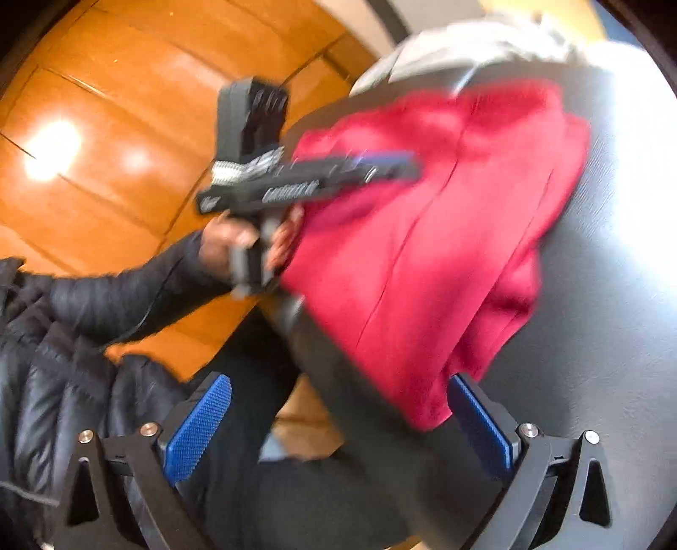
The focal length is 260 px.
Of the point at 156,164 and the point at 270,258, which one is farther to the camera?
the point at 156,164

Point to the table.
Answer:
(601, 339)

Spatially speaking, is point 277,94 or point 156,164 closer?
point 277,94

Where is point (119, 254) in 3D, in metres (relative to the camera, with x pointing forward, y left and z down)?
(0.879, 1.010, -0.190)

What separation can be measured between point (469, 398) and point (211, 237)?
22.7cm

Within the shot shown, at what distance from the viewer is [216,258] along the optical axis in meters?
0.232

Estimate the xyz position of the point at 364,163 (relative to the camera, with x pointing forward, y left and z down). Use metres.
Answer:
(0.154, -0.017, -0.086)

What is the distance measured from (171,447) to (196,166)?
1.194m

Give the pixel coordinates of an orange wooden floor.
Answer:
(106, 140)

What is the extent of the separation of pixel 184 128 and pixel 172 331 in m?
0.986

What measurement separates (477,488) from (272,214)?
0.799ft

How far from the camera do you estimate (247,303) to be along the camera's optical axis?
1.286 meters

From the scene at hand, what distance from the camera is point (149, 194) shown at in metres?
0.863

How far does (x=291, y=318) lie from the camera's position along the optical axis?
30.1 centimetres

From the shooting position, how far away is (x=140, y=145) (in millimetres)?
742

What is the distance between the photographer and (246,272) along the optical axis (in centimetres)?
23.1

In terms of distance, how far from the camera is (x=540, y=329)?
116mm

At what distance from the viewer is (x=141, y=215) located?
0.876m
